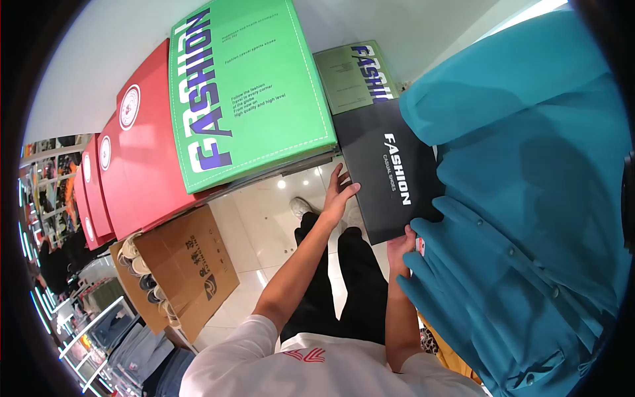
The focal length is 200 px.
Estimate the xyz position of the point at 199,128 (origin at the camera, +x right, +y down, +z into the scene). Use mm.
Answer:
(-168, -94, 213)

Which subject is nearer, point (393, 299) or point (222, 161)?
point (222, 161)

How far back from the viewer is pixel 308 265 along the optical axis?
43.2cm

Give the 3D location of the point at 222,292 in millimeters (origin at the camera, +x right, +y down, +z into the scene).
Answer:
(-728, 623, 1157)

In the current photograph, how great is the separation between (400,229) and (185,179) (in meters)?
0.464

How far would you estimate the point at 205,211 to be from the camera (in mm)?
1253

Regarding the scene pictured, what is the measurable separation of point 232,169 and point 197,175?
5.9cm

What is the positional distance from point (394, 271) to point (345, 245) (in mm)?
533

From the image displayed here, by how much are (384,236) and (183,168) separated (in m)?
0.447

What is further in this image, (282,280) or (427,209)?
(427,209)

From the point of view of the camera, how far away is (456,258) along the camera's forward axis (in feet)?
0.958

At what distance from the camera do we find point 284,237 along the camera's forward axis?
131.6cm

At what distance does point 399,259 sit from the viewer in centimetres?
50.1

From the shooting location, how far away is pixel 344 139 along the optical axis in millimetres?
442

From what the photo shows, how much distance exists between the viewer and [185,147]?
0.219 metres

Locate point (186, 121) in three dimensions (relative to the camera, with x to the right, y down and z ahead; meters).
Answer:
(-0.193, -0.108, 0.211)

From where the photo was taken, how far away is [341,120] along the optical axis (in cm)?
43.0

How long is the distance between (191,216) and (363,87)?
1210 millimetres

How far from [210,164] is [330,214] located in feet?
0.966

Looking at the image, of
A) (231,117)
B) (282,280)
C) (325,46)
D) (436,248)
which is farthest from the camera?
(325,46)

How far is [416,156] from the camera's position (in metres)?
0.434

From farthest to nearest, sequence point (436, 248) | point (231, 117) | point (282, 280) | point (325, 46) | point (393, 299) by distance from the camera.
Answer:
point (325, 46) → point (393, 299) → point (282, 280) → point (436, 248) → point (231, 117)
